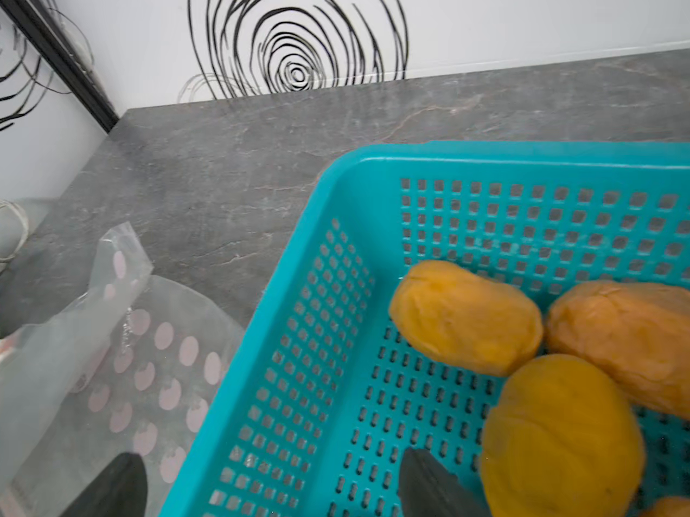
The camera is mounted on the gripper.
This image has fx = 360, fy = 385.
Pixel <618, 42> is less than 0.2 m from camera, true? nope
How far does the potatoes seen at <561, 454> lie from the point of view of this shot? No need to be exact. Approximately 0.18 m.
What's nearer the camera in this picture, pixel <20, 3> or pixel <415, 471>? Pixel <415, 471> is nearer the lens.
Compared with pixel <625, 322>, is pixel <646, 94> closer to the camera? nope
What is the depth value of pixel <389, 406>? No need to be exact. It's about 0.27 m away.
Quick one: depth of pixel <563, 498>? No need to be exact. Approximately 0.18 m.
